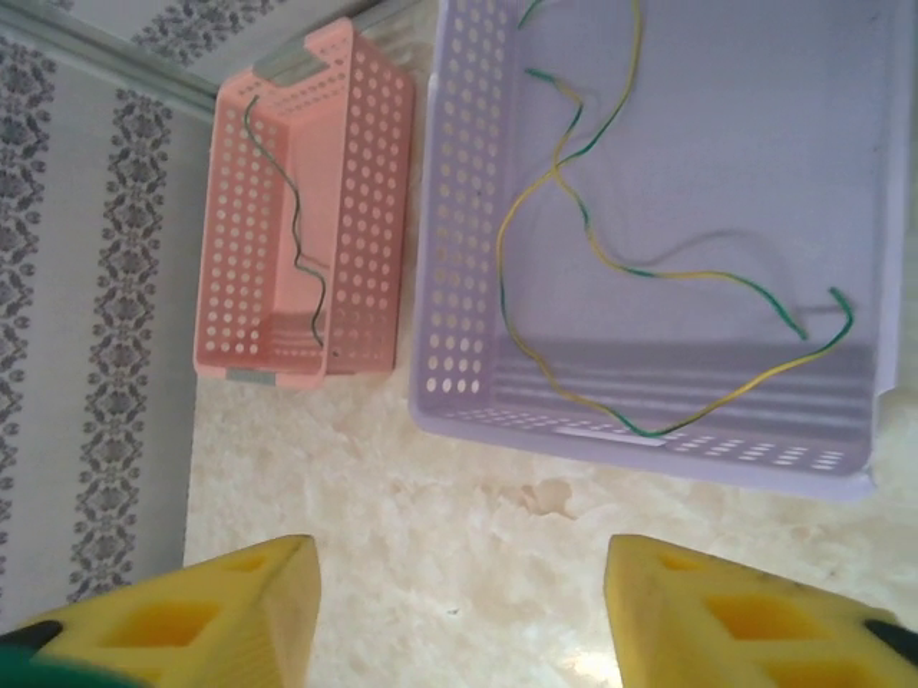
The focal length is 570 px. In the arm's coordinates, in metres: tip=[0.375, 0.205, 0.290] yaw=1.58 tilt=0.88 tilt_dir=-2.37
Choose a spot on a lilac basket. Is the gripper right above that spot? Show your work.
Lilac basket: pixel (753, 158)
Where the gripper would land: (749, 478)
Gap right in the picture ≈ -0.002 m
Gap up in the picture ≈ 0.176 m
Picture right, in the arm's axes = (cos(yaw), sin(yaw)) = (cos(1.58), sin(1.58)) = (-0.009, 1.000)
Picture up, in the arm's axes = (-sin(yaw), cos(yaw)) = (-1.000, -0.009)
Move = gap right × picture right + gap up × picture up = -0.002 × (-0.009, 1.000) + 0.176 × (-1.000, -0.009) = (-0.176, -0.004) m
Target = tip + move = (0.375, 0.205) + (-0.176, -0.004) = (0.199, 0.201) m
Distance to move = √((-0.176)² + (-0.004)²) = 0.176 m
Lined up (within 0.02 m)? 0.176 ≥ 0.02, so no
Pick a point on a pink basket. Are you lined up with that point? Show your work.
Pink basket: pixel (349, 93)
Where the gripper would land: (749, 478)
Gap right in the picture ≈ -0.264 m
Gap up in the picture ≈ 0.281 m
Picture right, in the arm's axes = (cos(yaw), sin(yaw)) = (cos(1.58), sin(1.58)) = (-0.009, 1.000)
Picture up, in the arm's axes = (-sin(yaw), cos(yaw)) = (-1.000, -0.009)
Move = gap right × picture right + gap up × picture up = -0.264 × (-0.009, 1.000) + 0.281 × (-1.000, -0.009) = (-0.279, -0.267) m
Target = tip + move = (0.375, 0.205) + (-0.279, -0.267) = (0.096, -0.062) m
Distance to move = √((-0.279)² + (-0.267)²) = 0.386 m
Lined up (within 0.02 m)? 0.386 ≥ 0.02, so no
